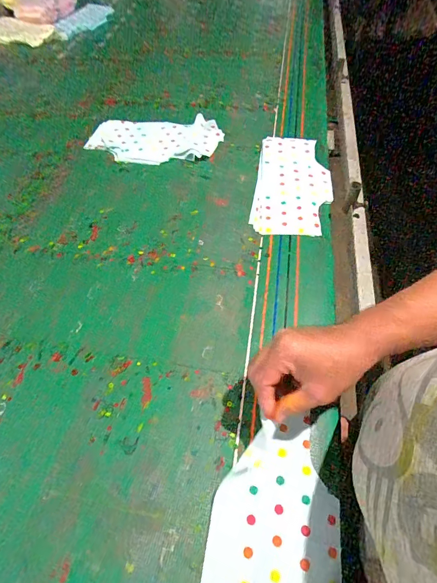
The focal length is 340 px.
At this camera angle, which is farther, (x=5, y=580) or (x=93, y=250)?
(x=93, y=250)

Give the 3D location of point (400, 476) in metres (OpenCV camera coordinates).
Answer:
(0.141, 0.143, 0.263)

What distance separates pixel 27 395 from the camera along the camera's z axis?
0.458 meters

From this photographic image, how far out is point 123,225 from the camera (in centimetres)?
64.7

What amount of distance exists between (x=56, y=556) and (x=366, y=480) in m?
0.324

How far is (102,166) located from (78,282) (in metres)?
0.331

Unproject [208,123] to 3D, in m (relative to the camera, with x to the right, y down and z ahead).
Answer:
(-0.026, -0.411, 0.834)

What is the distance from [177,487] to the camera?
387 mm

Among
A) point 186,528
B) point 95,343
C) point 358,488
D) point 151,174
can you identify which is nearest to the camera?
point 358,488

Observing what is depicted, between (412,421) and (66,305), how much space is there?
0.490m

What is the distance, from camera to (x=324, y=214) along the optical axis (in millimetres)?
651

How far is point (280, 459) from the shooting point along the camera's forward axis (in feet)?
1.292

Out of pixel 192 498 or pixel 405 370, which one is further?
pixel 192 498

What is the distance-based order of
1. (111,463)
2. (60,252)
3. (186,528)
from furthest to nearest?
(60,252), (111,463), (186,528)

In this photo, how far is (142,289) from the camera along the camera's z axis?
55.7 cm

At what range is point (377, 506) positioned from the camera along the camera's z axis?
282 millimetres

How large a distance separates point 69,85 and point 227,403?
4.464 ft

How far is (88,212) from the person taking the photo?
675 mm

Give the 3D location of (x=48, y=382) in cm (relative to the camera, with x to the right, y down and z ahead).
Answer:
(-23.1, 12.4, 46.4)

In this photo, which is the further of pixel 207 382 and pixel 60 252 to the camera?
pixel 60 252

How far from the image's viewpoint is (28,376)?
0.471 m

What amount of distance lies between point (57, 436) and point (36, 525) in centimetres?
9.2

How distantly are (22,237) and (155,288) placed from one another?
0.301 m
